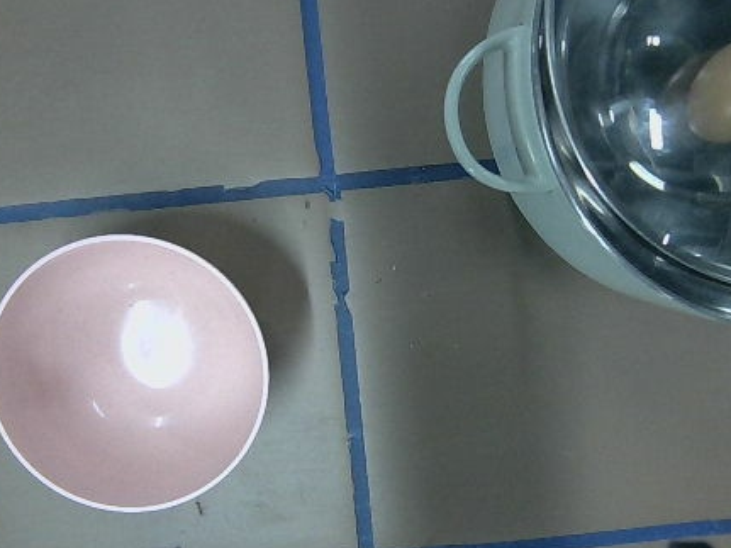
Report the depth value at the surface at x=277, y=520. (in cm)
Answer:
49 centimeters
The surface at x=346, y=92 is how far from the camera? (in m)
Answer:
0.46 meters
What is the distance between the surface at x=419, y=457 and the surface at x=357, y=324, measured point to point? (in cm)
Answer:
9 centimeters
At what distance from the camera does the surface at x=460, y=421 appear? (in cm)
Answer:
48 centimeters
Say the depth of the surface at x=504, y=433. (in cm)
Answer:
48 centimeters
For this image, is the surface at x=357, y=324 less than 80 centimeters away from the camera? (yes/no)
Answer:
Yes
